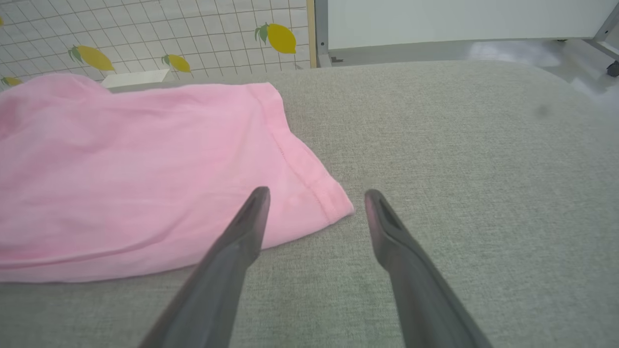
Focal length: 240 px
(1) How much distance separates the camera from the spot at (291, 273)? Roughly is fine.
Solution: 14cm
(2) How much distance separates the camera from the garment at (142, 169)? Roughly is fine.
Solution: 16cm
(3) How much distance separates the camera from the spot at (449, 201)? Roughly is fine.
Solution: 16cm
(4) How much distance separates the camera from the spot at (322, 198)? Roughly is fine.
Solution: 16cm
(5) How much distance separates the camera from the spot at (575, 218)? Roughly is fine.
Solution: 16cm
